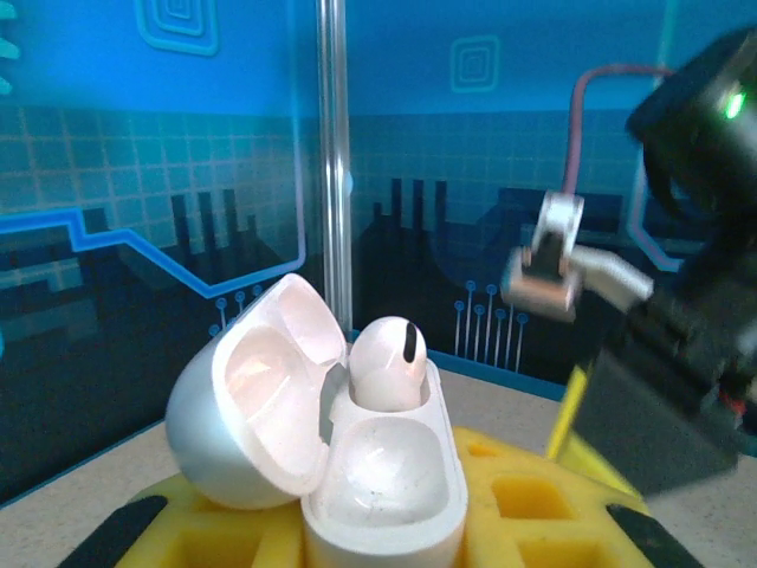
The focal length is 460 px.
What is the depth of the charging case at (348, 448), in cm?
5.4
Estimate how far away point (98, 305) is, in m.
0.559
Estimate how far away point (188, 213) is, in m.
0.641
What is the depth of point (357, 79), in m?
0.795
